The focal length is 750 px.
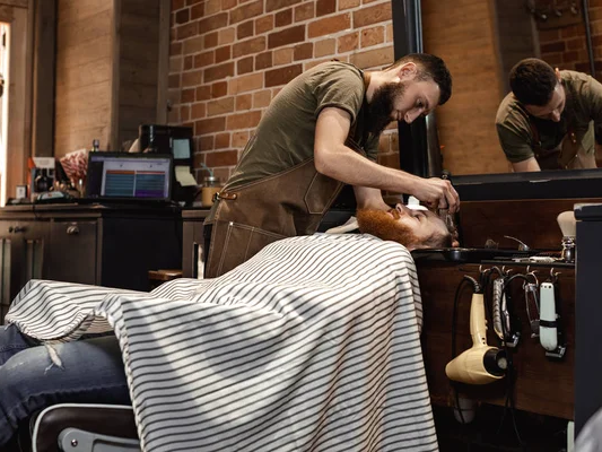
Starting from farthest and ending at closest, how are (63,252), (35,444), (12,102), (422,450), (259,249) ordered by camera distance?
(12,102) > (63,252) > (259,249) > (422,450) > (35,444)

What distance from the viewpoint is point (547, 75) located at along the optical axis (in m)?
2.31

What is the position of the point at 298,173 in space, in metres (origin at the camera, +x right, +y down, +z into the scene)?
(-0.01, -0.18, 2.52)

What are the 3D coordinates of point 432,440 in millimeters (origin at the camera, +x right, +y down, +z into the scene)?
(302, 493, 1736)

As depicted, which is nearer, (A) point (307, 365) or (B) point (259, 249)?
(A) point (307, 365)

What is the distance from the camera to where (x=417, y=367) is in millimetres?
1751

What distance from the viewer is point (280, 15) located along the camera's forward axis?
11.6ft

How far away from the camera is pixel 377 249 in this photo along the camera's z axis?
1840mm

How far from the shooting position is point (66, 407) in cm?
144

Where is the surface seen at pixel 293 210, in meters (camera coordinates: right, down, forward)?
(-0.03, -0.05, 2.55)

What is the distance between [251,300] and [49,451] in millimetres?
497

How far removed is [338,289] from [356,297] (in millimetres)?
44

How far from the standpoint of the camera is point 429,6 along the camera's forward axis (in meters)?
2.70

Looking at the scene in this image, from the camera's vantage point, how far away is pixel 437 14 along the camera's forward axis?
2.67 m

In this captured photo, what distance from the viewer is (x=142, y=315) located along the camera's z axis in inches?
57.0

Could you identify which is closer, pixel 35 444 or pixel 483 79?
pixel 35 444

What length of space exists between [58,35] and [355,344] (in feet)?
14.4

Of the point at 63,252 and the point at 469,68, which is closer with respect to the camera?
the point at 469,68

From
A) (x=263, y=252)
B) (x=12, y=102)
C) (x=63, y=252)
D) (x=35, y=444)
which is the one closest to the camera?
(x=35, y=444)

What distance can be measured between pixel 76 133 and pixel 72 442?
3817 millimetres

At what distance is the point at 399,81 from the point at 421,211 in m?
0.48

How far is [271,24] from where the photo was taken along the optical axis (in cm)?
359

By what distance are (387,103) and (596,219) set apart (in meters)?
1.26
